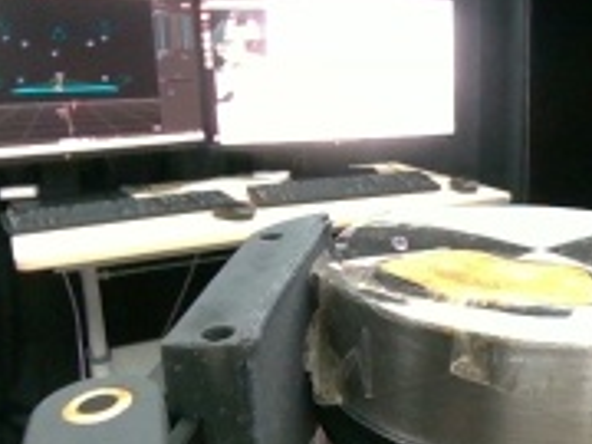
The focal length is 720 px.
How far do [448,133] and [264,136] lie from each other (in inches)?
18.59

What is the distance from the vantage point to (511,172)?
2.08 metres

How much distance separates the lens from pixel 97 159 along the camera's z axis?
1.71 metres

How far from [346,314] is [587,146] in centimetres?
153.2

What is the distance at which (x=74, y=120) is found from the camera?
1.60m

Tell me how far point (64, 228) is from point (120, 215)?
11.7 centimetres

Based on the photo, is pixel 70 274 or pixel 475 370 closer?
pixel 475 370

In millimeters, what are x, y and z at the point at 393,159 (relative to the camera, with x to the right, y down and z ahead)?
(269, -172, 1956)

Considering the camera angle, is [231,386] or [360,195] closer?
[231,386]

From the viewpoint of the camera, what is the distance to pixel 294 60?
172.6 centimetres

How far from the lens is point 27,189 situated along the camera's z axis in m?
1.66

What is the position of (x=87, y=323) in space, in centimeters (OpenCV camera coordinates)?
(-42.8, 21.7, 164.9)

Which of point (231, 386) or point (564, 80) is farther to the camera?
point (564, 80)

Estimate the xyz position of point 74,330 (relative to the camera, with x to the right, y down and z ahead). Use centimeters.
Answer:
(-50.4, 25.6, 183.3)

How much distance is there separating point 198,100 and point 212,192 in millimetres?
221

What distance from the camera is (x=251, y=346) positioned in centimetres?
7.5

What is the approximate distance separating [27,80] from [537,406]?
1608mm

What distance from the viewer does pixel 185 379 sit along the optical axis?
0.253 feet

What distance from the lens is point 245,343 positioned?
75 mm

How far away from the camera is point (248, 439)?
0.252 ft

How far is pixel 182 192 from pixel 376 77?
0.54 m
